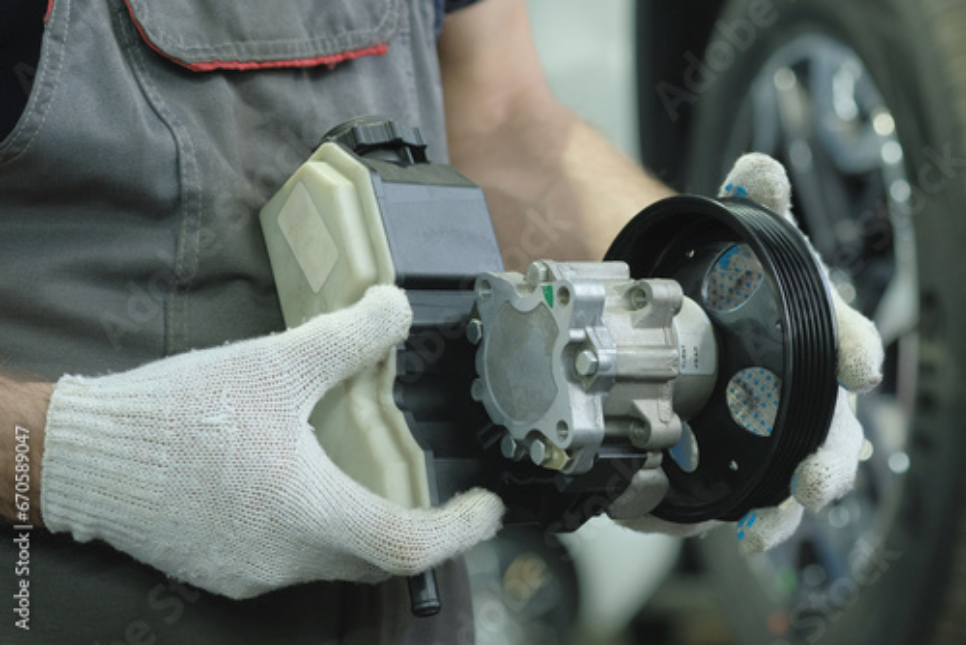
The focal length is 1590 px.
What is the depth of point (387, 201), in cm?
68.6
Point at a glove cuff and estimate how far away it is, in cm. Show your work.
Location: (99, 468)
Opposite edges: (74, 377), (122, 549)
Span in the image = sqrt((122 - 74)**2 + (549 - 377)**2) = 179 px
Real span ~ 7.5 cm
Distance from the camera = focal length * real span / span in the image = 1590 * 7.5 / 179 = 66.6 cm
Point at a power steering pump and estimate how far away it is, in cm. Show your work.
Location: (559, 346)
Opposite edges: (273, 269), (829, 416)
Span in the image = sqrt((829 - 273)**2 + (416 - 269)**2) = 575 px
Real span ~ 24.4 cm
Distance from the camera = focal length * real span / span in the image = 1590 * 24.4 / 575 = 67.5 cm
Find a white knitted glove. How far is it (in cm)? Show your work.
Location: (242, 464)
Opposite edges: (45, 448), (501, 503)
Span in the image = sqrt((501 - 45)**2 + (503 - 448)**2) = 459 px
Real span ~ 19.1 cm
Distance from the camera = focal length * real span / span in the image = 1590 * 19.1 / 459 = 66.2 cm
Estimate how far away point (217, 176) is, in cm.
73.5
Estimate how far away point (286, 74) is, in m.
0.775
